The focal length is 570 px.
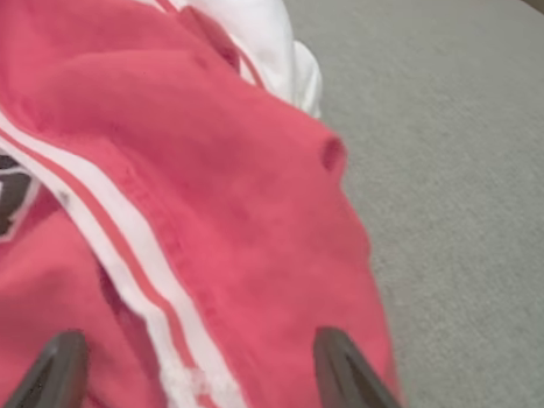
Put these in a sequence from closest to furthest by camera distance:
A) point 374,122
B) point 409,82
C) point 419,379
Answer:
point 419,379, point 374,122, point 409,82

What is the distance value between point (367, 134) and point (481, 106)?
108 millimetres

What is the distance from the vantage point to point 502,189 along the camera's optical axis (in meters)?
0.299

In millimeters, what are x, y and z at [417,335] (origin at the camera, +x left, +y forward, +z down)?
(-52, 206, 47)

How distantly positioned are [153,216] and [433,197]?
0.552ft

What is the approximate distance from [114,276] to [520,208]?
23.3 cm

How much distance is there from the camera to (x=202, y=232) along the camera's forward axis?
0.133m

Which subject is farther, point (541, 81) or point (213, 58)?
point (541, 81)

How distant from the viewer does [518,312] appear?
239mm

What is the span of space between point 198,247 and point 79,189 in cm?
3.2

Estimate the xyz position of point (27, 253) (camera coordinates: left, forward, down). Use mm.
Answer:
(54, 120, 10)

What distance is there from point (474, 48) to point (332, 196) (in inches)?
13.01

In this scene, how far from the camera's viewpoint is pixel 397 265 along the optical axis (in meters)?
0.225

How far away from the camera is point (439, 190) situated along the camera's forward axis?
0.901ft

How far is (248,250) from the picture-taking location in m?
0.128

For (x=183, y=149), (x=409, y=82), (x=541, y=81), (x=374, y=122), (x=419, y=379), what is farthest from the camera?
(x=541, y=81)

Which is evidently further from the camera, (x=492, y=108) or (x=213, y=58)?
(x=492, y=108)

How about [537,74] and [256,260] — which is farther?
[537,74]

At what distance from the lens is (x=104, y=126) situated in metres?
0.151

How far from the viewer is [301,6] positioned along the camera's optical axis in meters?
0.366

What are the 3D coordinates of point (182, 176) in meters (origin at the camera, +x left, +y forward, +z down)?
(0.022, 0.140, -0.007)

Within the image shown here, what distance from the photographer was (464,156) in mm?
305

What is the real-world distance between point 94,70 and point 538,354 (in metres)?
0.192
